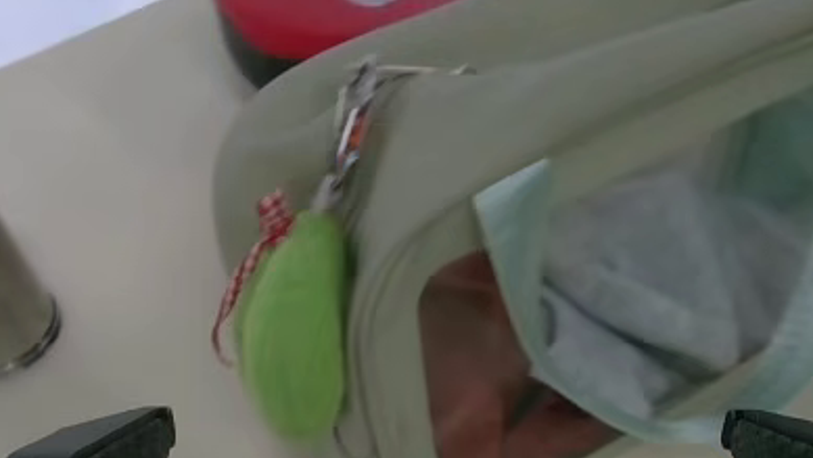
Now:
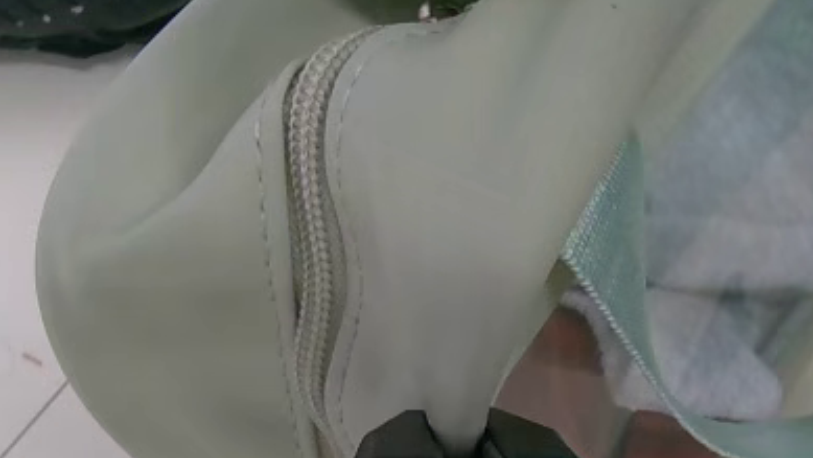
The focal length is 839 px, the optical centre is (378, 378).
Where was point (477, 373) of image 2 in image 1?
moved
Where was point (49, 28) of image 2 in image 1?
hidden
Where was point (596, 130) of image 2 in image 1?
moved
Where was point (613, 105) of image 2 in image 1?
moved
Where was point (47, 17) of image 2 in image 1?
hidden
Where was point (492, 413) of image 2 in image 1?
on the gripper
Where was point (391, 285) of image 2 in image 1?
moved
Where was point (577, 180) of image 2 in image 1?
moved
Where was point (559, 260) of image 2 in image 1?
moved
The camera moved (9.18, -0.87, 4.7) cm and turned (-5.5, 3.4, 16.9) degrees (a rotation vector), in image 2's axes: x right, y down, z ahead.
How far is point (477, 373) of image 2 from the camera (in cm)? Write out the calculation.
Match in image 1: it moved, so can't triangulate
Depth ≈ 9.1 cm
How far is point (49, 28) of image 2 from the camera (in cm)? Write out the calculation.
Match in image 1: hidden, so can't triangulate
Depth ≈ 36.9 cm
